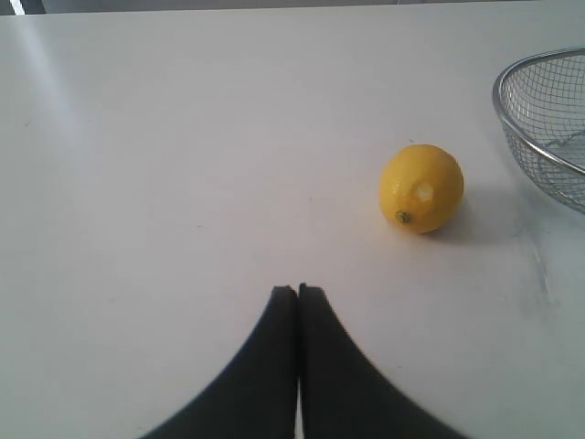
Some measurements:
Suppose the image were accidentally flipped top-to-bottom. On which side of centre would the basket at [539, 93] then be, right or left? Right.
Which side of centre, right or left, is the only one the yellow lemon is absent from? Left.
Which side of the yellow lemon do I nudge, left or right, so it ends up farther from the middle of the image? Left.
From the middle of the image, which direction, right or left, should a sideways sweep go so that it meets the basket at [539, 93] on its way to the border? Right.
